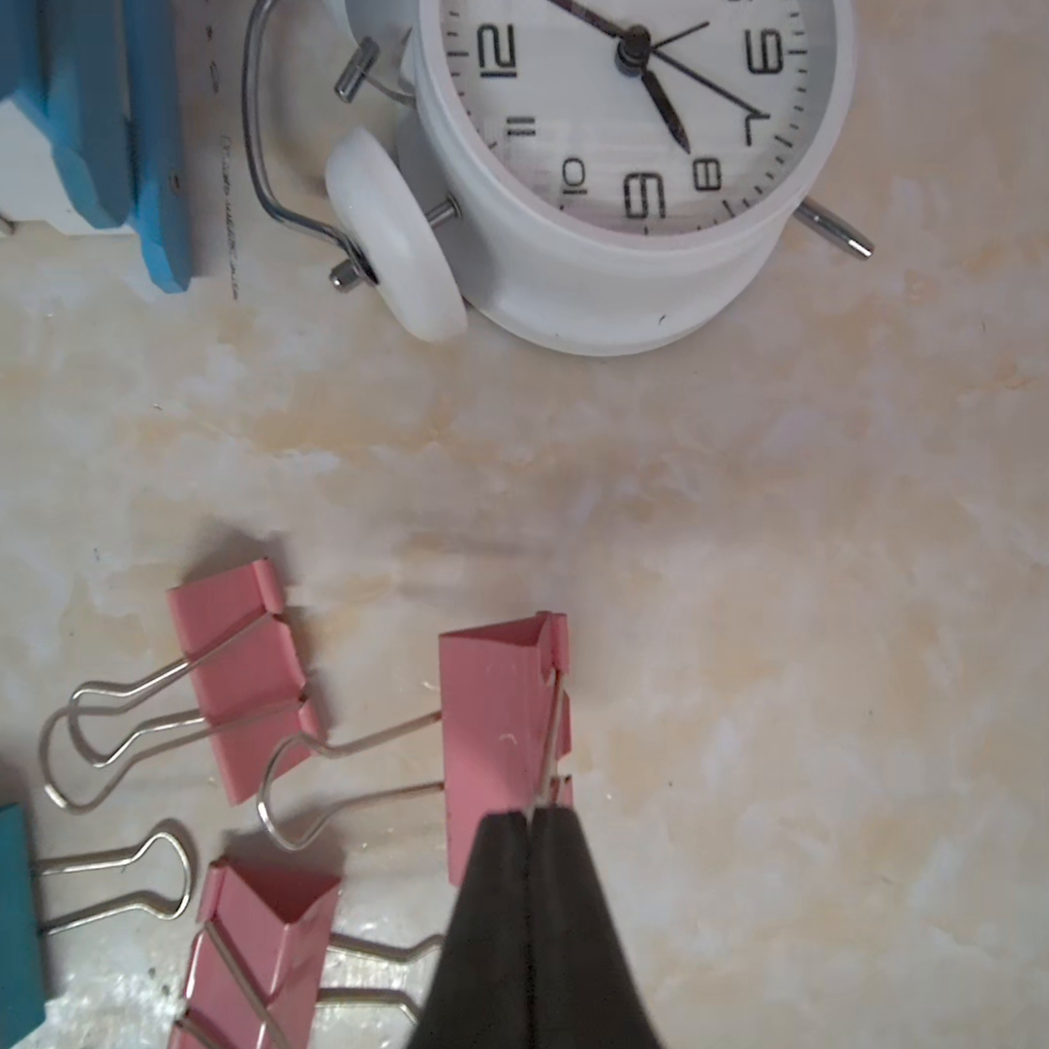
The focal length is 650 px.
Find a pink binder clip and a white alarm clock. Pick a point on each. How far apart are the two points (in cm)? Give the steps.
Pink binder clip: at (240, 661), depth ≈ 16.3 cm
White alarm clock: at (622, 79), depth ≈ 15.3 cm
Offset in the image plane ≈ 16.0 cm
Depth offset = 16.3 - 15.3 = 1.0 cm
Distance = √(offset in the image plane² + depth offset²) = √(16.0² + 1.0²) = 16.0 cm
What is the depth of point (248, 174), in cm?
18.1
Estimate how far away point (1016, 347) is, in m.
0.22
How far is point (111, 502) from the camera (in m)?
0.17
